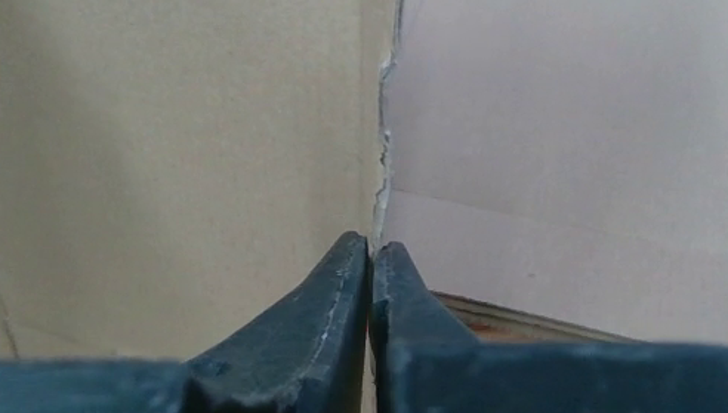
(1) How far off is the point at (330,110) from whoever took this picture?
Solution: Roughly 16.0 centimeters.
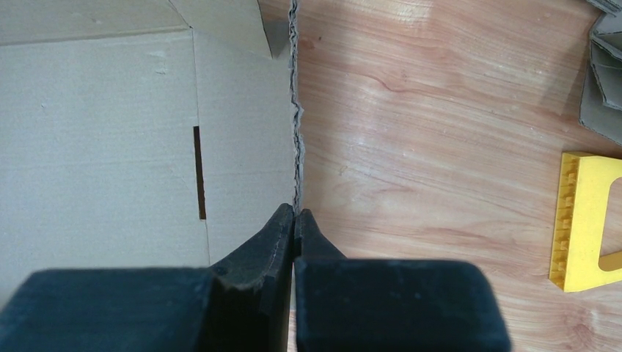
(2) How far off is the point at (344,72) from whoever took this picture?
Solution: Roughly 19.7 centimeters.
